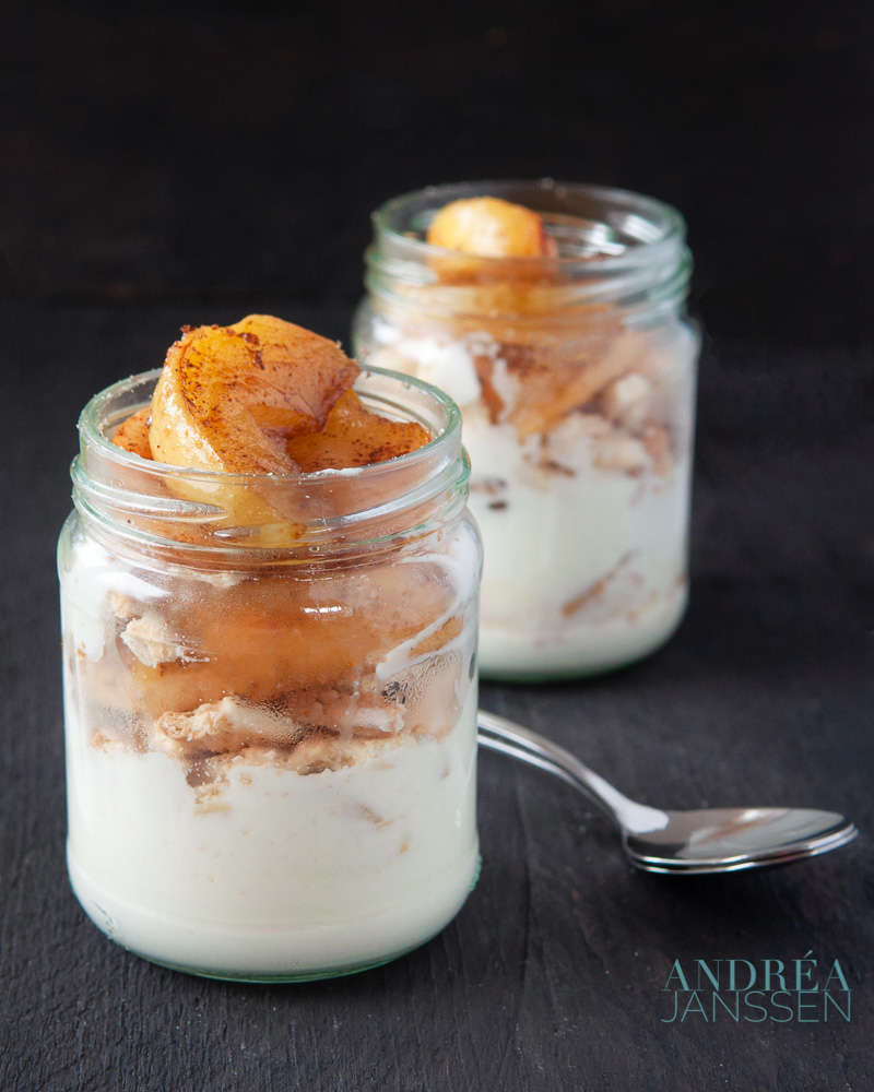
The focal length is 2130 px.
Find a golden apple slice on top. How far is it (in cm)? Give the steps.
Pixel: (243, 411)
Endpoints: (199, 498), (288, 323)
Size in pixels = √((288 − 199)² + (498 − 323)²) = 196 px
Actual size ≈ 3.1 cm
Depth = focal length × actual size ÷ size in pixels = 2130 × 3.1 ÷ 196 = 33.7 cm
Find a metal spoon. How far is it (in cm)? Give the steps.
Pixel: (681, 828)
Endpoints: (481, 746), (851, 841)
Size in pixels = √((851 − 481)² + (841 − 746)²) = 382 px
Actual size ≈ 6.9 cm
Depth = focal length × actual size ÷ size in pixels = 2130 × 6.9 ÷ 382 = 38.5 cm
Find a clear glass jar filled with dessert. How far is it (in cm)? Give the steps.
Pixel: (272, 660)
Endpoints: (256, 316), (278, 976)
Size in pixels = √((278 − 256)² + (976 − 316)²) = 660 px
Actual size ≈ 10.4 cm
Depth = focal length × actual size ÷ size in pixels = 2130 × 10.4 ÷ 660 = 33.6 cm
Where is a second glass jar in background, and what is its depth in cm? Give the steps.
Pixel: (558, 413)
Endpoints: (510, 186), (611, 666)
Size in pixels = √((611 − 510)² + (666 − 186)²) = 491 px
Actual size ≈ 10.3 cm
Depth = focal length × actual size ÷ size in pixels = 2130 × 10.3 ÷ 491 = 44.7 cm
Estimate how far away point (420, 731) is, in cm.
34.2
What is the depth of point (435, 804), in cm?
34.9
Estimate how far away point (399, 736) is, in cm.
33.8
